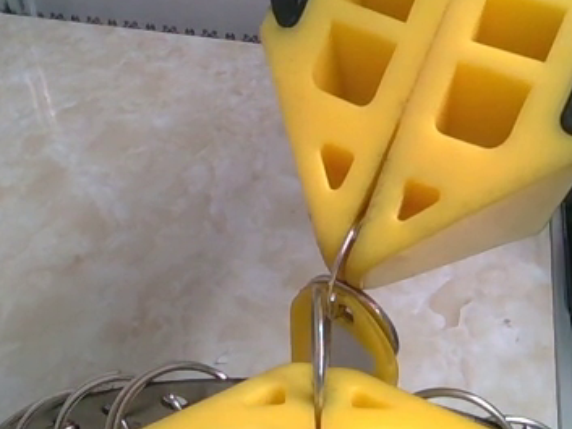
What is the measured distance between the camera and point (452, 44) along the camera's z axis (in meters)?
0.085

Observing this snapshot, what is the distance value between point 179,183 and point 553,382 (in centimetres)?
34.3

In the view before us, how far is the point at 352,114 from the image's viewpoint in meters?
0.092

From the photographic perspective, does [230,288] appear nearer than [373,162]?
No

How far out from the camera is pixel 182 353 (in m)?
0.441

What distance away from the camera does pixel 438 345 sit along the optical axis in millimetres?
436

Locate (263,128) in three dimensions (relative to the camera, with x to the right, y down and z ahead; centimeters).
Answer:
(-2.2, -8.6, 63.6)

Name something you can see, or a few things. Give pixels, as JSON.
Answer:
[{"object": "keyring", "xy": [318, 335]}]

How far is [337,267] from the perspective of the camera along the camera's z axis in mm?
94

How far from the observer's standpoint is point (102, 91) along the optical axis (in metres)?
0.698

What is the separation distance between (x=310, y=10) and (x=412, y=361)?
36.6cm

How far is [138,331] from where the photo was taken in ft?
1.494

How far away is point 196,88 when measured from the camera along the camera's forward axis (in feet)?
2.290

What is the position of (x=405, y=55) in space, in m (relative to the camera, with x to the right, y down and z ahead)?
(0.017, -0.023, 0.090)

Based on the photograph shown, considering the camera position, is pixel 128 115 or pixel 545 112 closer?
pixel 545 112

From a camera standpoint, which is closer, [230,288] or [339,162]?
[339,162]

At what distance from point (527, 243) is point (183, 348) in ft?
0.907

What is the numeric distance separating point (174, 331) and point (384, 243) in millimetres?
382
